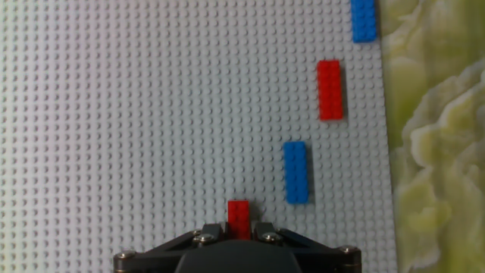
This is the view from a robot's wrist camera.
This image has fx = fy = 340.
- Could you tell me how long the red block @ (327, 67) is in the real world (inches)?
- ~1.8 in
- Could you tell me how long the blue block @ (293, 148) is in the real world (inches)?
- ~1.9 in
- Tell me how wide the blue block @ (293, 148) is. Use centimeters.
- ~1.7 cm
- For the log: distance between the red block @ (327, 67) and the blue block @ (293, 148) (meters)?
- ~0.070 m
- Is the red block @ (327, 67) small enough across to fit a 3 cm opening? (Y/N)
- Y
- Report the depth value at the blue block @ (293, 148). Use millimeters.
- ~268 mm
